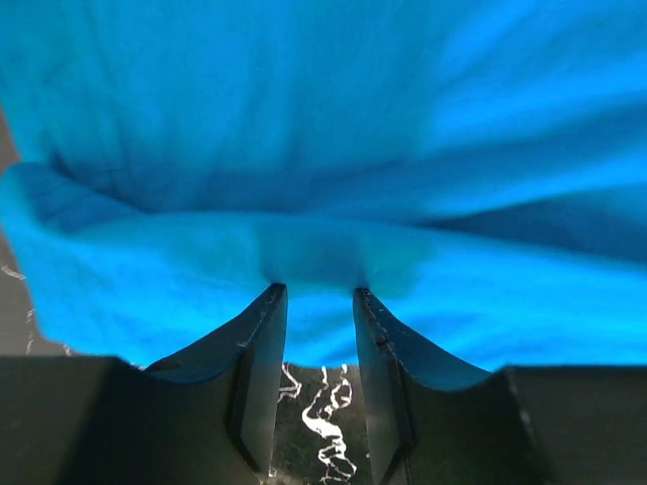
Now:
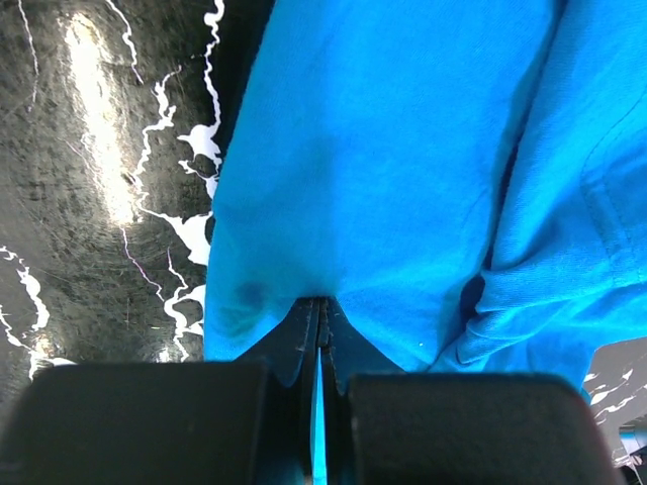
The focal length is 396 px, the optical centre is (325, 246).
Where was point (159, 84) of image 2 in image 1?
out of view
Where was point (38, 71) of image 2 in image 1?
out of view
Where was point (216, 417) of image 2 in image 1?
on the gripper
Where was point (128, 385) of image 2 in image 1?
on the gripper
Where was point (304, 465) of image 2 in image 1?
on the gripper
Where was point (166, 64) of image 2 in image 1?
out of view
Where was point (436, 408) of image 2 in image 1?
on the gripper
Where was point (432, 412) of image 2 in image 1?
on the gripper
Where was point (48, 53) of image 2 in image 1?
out of view
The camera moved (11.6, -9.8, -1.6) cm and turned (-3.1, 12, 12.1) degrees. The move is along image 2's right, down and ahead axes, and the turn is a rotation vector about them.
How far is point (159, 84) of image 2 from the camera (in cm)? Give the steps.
Same point in image 1: out of view, so can't triangulate
Depth by eye ≈ 9.4 cm
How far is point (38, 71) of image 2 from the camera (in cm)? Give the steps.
Same point in image 1: out of view, so can't triangulate
Depth by eye ≈ 8.7 cm
